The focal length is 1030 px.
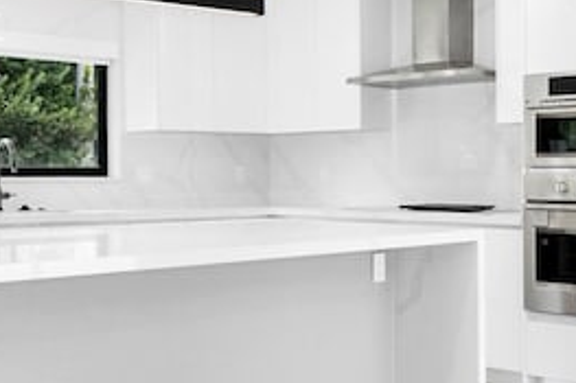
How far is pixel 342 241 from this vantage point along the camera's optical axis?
321 cm

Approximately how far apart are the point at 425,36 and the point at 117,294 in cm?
334

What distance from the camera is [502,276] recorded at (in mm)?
5259

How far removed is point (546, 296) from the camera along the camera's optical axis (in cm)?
503

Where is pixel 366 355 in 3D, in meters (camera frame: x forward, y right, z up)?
(3.99, 0.30, -0.63)

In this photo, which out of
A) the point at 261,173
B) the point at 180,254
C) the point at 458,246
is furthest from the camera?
the point at 261,173

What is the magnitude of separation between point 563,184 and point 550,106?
391mm

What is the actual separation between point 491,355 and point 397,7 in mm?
2321

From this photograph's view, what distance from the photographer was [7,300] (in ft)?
9.34

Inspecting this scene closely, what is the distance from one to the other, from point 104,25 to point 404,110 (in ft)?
6.47

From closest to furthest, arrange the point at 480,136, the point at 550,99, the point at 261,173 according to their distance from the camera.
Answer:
the point at 550,99, the point at 480,136, the point at 261,173

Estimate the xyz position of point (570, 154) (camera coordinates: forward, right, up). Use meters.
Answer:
(4.96, 1.35, 0.18)

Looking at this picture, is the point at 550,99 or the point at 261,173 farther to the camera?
the point at 261,173

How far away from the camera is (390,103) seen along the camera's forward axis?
657 centimetres

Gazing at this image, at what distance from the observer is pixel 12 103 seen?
6111 millimetres

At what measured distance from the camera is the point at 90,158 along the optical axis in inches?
257

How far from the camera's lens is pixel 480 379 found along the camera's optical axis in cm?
382

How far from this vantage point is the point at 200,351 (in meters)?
3.37

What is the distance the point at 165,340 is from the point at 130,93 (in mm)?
3488

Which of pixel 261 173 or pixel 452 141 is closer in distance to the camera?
pixel 452 141

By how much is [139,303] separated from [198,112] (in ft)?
11.5

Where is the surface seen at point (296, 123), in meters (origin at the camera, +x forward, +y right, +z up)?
(6.68, 0.06, 0.44)
